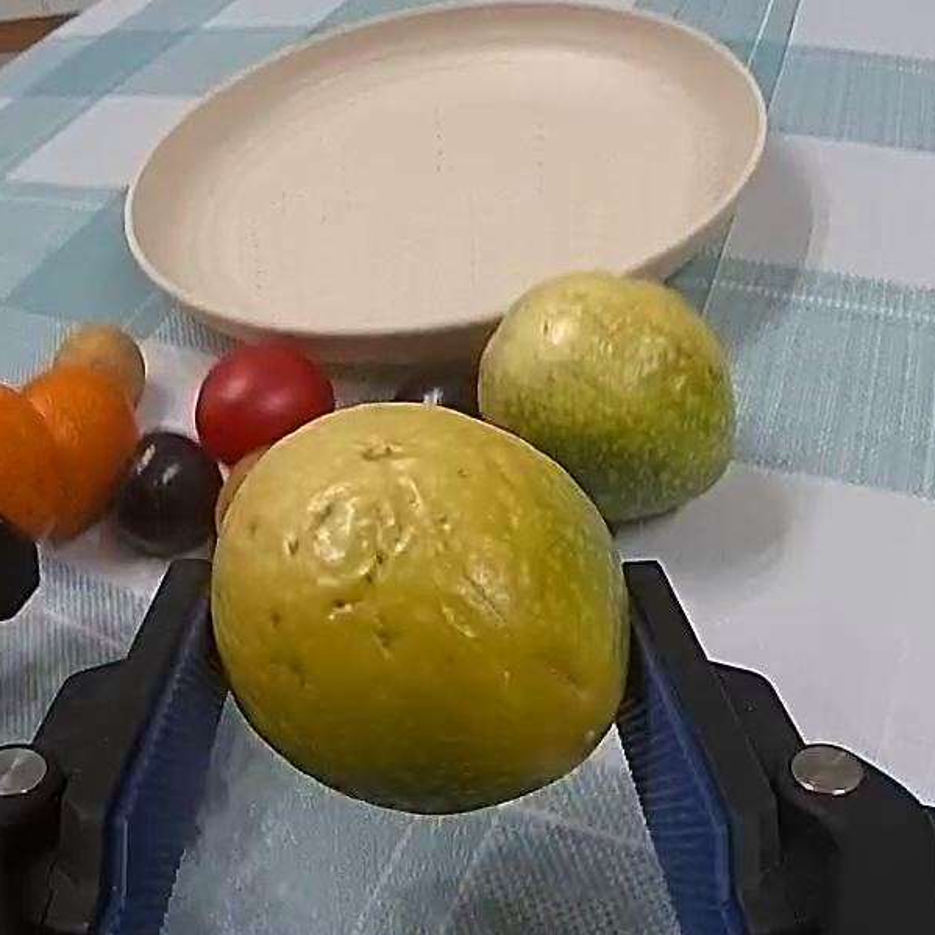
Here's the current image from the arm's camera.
**For the tomato at (261,392) and the yellow-green fruit at (417,589) to be equally far from the camera by moving only the tomato at (261,392), should the tomato at (261,392) go away from the camera or toward the camera?**
toward the camera

**Suppose you list the objects from nearest to farthest relative to the camera. Is the yellow-green fruit at (417,589) listed earlier than the tomato at (261,392)?**
yes

**In pixel coordinates, is x of the yellow-green fruit at (417,589) minus x of the tomato at (261,392) positive or negative?**
positive

**If one arm comes in from the left edge of the photo and another from the right, which arm is farther from the tomato at (261,392), right or left?**
right

**Scanning this photo from top to bottom, which do you reach first, the yellow-green fruit at (417,589) or the tomato at (261,392)?**
the tomato

